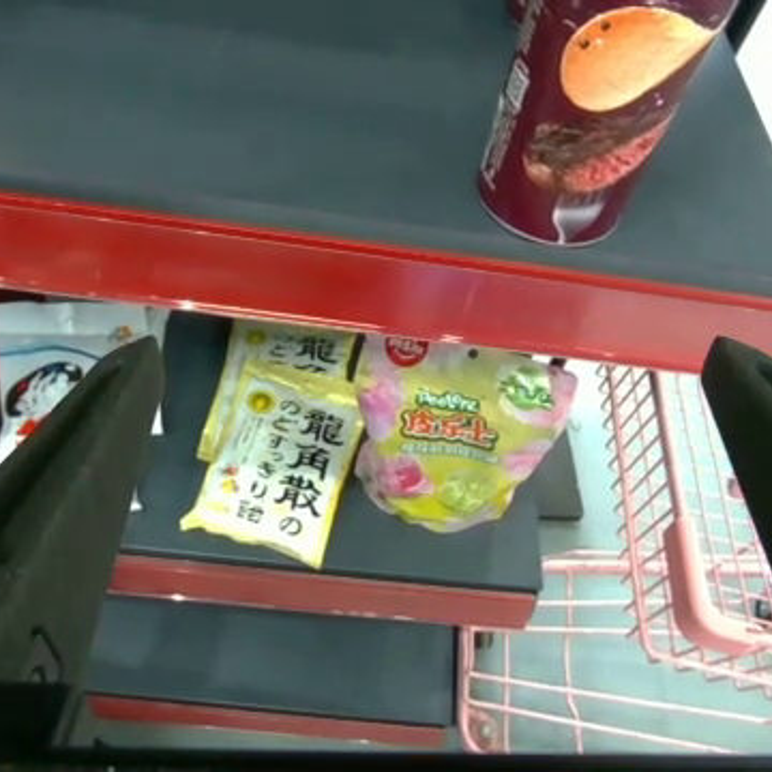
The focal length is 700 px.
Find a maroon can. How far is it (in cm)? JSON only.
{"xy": [607, 52], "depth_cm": 23.3}
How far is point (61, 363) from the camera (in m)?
0.669
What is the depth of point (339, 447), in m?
0.685
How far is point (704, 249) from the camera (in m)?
0.311
